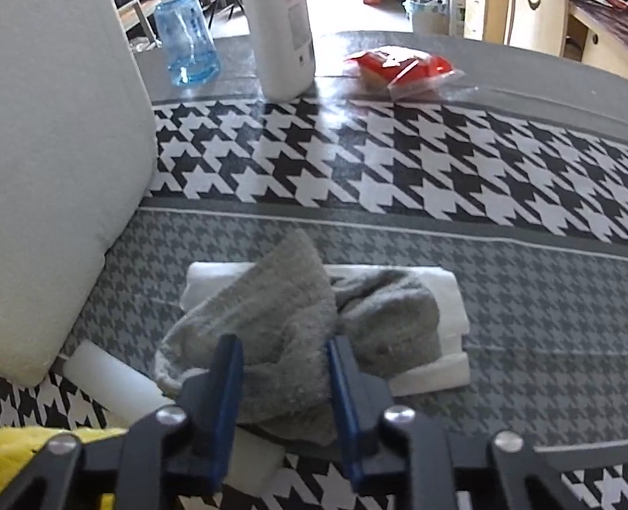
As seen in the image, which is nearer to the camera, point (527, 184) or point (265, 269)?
point (265, 269)

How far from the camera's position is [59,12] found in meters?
0.106

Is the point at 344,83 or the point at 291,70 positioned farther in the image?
the point at 344,83

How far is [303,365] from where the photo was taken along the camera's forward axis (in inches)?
4.39

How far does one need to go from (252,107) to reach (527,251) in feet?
0.700

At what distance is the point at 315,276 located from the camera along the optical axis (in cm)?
13.5

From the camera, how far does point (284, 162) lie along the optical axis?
0.219 m

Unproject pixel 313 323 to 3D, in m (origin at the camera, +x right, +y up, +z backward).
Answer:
(0.000, -0.022, -0.120)

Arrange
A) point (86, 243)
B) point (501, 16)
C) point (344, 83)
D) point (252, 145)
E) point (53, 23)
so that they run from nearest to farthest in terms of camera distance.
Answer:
point (53, 23) < point (86, 243) < point (252, 145) < point (344, 83) < point (501, 16)

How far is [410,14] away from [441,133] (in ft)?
7.574

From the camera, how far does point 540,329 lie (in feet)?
0.462

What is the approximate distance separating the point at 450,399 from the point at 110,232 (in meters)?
0.187

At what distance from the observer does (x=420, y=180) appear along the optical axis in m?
0.200

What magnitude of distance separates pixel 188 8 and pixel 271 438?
0.320 metres

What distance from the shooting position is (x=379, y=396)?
0.298ft

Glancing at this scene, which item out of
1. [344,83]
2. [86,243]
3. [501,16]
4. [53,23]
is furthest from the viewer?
[501,16]

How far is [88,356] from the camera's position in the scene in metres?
0.141

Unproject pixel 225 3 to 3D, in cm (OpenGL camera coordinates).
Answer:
(-70.9, 214.5, -254.3)

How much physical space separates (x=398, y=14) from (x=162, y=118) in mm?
2809

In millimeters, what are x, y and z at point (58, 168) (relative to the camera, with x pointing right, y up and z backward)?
(-115, 39, -135)

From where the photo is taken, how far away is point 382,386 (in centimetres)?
9.5

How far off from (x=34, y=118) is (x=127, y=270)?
0.311ft

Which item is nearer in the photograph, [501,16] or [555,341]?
[555,341]
